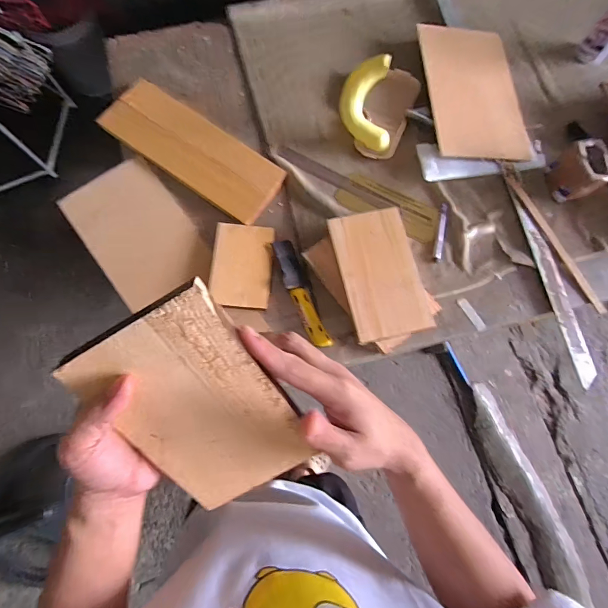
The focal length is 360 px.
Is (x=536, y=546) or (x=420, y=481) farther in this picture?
(x=536, y=546)

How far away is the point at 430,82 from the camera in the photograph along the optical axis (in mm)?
817

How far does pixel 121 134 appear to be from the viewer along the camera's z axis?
767 millimetres

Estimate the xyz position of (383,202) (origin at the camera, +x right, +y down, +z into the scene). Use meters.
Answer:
(0.171, -0.219, 0.783)

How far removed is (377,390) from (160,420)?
1261 millimetres

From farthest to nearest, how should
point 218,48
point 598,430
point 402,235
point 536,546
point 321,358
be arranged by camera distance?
point 598,430
point 536,546
point 218,48
point 402,235
point 321,358

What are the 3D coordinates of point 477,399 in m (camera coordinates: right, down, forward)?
(0.666, 0.365, 1.399)

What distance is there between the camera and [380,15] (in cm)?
92.1

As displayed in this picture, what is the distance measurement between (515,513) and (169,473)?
1.481 metres

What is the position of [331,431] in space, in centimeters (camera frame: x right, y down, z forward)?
(2.0, 9.1, 26.0)

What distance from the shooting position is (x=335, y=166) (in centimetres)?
80.0

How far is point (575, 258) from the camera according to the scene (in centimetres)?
74.1

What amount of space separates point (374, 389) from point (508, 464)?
0.552 m

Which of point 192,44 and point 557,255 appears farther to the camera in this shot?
point 192,44

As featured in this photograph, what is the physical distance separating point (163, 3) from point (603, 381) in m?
2.505

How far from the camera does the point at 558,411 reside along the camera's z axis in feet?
4.681

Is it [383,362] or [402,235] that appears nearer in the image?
[402,235]

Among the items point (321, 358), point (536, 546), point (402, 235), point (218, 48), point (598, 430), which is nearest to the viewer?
point (321, 358)

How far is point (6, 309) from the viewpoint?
155.1 centimetres

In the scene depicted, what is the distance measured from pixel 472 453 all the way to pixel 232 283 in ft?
3.893

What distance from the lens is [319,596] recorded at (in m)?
0.277

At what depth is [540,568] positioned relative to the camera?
4.166 ft

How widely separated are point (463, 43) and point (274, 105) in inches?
17.14
